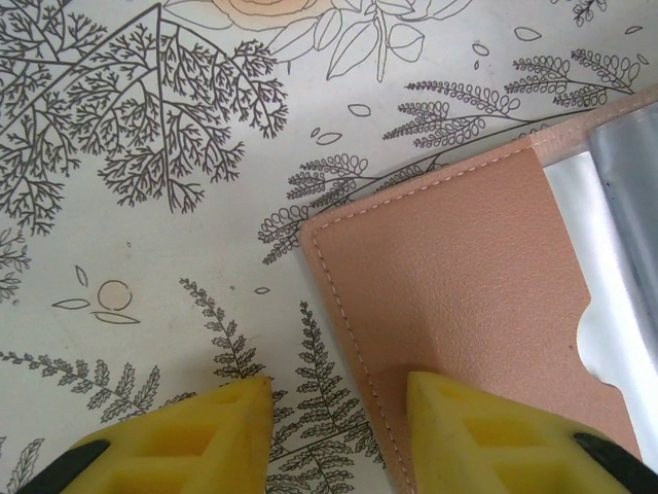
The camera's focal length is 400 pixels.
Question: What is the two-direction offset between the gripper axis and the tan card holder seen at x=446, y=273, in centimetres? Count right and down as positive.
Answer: 2.5, -2.5

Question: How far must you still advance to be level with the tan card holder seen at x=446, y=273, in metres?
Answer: 0.013

